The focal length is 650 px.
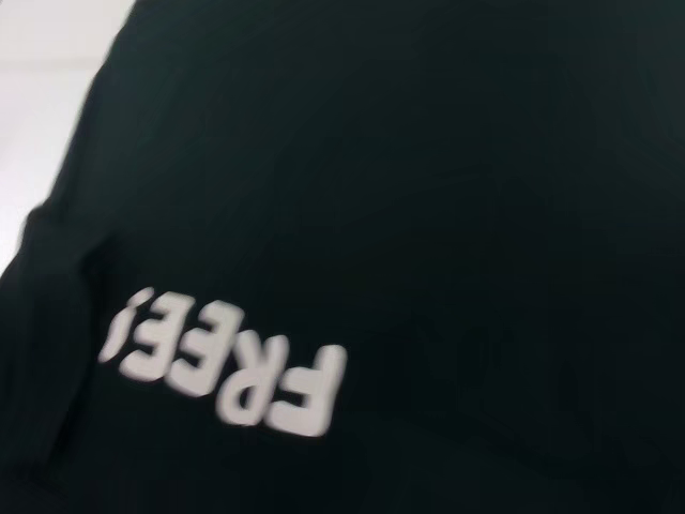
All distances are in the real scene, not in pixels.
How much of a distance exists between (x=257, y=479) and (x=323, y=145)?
20.3cm

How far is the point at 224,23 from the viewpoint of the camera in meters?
0.529

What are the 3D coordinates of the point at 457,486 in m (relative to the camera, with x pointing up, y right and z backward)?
(-0.097, 0.046, -0.277)

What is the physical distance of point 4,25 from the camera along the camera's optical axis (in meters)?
0.746

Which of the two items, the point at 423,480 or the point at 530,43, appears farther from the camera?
the point at 530,43

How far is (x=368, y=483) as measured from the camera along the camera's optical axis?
0.970 feet

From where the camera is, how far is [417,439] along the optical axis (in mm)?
295

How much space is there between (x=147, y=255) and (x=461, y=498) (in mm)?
268

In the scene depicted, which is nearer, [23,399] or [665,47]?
[665,47]

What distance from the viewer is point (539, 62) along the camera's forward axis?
360 mm

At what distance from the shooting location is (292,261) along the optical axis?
37.7cm

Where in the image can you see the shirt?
[428, 161]

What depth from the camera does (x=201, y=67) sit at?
513 millimetres

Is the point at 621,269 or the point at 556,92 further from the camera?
the point at 556,92

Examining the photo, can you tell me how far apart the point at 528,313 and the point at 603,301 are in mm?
32

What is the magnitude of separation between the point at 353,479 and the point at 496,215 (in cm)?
14.5

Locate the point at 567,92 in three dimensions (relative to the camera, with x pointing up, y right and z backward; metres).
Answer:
(0.087, 0.115, -0.342)

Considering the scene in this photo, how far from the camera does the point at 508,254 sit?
31.4 centimetres
